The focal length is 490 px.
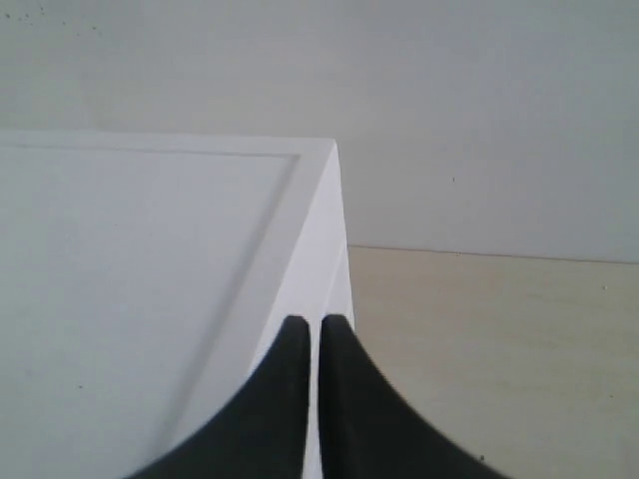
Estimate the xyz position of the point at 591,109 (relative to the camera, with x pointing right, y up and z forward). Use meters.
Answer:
(0.235, 0.095, 0.427)

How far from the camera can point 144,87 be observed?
513 mm

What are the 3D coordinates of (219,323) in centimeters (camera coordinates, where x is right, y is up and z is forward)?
(-4.4, -4.6, 22.0)

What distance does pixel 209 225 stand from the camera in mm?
278

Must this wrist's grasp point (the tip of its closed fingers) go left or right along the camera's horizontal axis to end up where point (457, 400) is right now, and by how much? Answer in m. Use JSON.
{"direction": "right", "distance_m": 0.122}

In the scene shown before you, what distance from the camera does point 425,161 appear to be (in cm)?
49.6

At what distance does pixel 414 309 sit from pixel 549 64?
0.26m

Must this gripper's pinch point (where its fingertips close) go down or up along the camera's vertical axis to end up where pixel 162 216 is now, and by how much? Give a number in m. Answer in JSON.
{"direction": "up", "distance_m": 0.034}

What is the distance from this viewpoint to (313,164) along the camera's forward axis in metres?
0.31

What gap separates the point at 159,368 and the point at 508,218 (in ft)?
1.37

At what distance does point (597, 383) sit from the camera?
1.402ft

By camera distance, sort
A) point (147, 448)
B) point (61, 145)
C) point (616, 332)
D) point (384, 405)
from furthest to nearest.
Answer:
point (616, 332) > point (61, 145) > point (147, 448) > point (384, 405)

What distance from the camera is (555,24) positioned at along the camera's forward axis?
1.281 feet

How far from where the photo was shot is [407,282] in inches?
21.42

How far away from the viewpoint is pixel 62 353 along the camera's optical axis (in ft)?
0.72

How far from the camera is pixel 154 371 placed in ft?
0.67

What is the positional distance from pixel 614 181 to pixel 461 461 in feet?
1.59

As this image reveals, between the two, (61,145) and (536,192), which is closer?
(61,145)

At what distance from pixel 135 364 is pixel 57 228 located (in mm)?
128

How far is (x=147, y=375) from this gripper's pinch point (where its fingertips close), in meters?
0.11

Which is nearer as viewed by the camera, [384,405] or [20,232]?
[384,405]

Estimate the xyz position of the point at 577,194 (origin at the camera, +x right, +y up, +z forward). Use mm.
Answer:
(253, 25, 485)

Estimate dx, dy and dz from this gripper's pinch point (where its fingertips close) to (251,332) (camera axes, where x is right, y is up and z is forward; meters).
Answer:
(-0.028, -0.017, 0.092)

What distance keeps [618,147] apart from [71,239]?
447 mm

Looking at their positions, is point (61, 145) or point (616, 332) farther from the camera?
point (616, 332)

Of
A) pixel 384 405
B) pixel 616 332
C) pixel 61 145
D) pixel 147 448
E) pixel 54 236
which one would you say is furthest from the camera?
pixel 616 332

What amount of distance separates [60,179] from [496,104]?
1.178 feet
